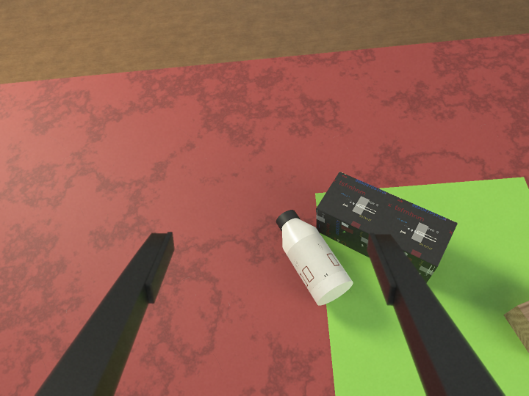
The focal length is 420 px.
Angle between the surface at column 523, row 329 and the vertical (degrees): 0
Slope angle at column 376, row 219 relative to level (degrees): 0
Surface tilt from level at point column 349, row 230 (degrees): 90
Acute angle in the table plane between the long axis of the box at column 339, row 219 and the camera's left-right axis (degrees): 32
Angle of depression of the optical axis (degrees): 59
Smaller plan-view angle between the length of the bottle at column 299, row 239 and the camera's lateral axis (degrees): 62
